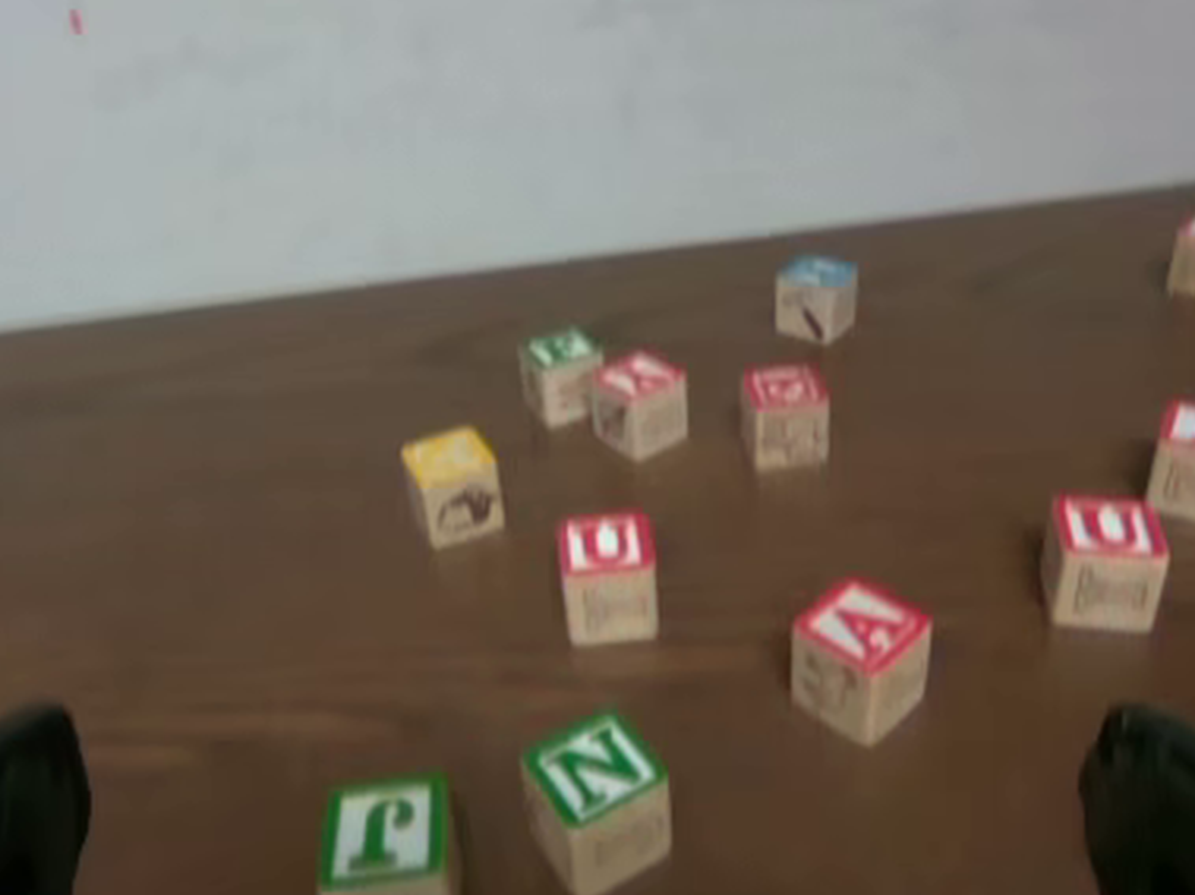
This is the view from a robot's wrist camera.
### i need the depth for the yellow-faced cube seen at (452, 464)
15.3 in

### is the green block seen at (389, 814) thinner than 1.7 in across
Reply YES or NO.
YES

### narrower than 2.8 in, the yellow-faced cube seen at (452, 464)? Reply YES or NO.
YES

